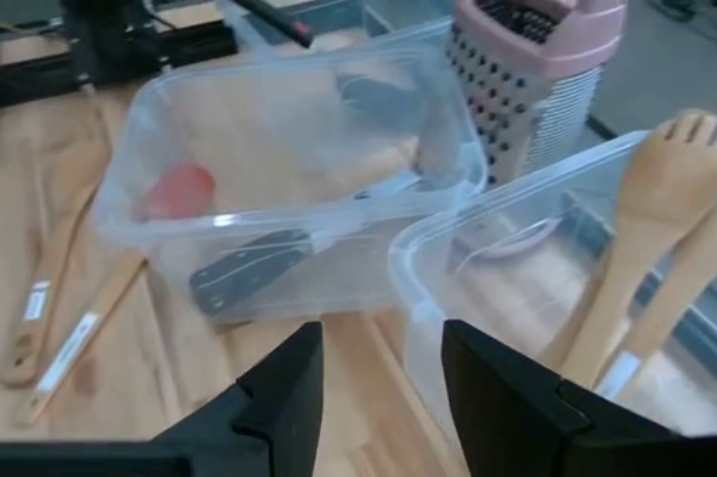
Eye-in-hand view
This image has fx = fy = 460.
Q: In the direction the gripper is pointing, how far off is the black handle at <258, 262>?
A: The black handle at <258, 262>: 22.1 centimeters.
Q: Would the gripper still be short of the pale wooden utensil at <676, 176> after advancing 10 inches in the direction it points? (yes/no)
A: no
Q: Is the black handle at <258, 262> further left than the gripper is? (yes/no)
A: yes
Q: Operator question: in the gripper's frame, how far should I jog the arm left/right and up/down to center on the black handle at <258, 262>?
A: The gripper should go 7.4 centimeters to the left and 6.8 centimeters down.
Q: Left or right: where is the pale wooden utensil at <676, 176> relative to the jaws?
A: Going by the photo, right.
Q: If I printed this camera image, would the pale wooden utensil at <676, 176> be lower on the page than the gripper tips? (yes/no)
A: No.
